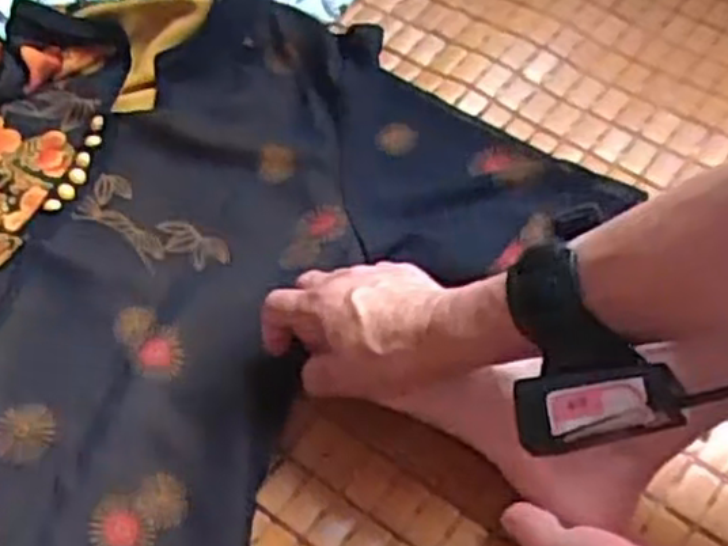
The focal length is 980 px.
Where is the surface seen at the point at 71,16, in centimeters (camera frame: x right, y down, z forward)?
(-23.0, -20.2, 74.3)

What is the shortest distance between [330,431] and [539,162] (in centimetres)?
25.1

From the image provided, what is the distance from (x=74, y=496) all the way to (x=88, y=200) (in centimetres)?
21.6

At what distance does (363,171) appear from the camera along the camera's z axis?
0.692 metres

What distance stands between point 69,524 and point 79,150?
0.284m

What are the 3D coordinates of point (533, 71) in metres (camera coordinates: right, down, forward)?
(0.131, -0.158, 0.768)

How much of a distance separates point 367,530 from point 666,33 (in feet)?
1.571

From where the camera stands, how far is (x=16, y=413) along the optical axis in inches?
22.87

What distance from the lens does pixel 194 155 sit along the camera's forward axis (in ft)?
2.311

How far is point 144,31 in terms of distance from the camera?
30.25 inches

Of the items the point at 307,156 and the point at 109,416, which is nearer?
the point at 109,416

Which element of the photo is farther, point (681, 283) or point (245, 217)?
point (245, 217)

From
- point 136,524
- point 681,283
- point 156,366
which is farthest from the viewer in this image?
point 156,366

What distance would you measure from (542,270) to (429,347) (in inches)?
2.77

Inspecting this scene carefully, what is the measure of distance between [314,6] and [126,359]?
346mm

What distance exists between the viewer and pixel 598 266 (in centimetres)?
42.9

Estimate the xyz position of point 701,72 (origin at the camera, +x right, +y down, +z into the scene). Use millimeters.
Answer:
(258, -155, 770)

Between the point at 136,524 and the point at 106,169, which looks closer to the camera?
the point at 136,524

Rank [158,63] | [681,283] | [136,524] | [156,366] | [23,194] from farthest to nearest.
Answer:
[158,63] → [23,194] → [156,366] → [136,524] → [681,283]

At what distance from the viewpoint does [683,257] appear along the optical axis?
1.303 feet

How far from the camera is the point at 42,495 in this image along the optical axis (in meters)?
0.557

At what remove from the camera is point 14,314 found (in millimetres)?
622

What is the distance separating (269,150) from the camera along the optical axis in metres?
0.695
